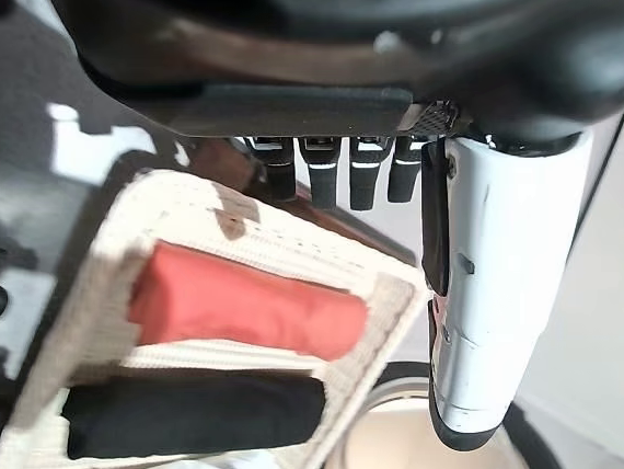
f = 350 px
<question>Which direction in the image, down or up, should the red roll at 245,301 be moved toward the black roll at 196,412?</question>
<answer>down</answer>
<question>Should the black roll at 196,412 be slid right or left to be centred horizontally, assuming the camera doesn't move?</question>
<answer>right</answer>
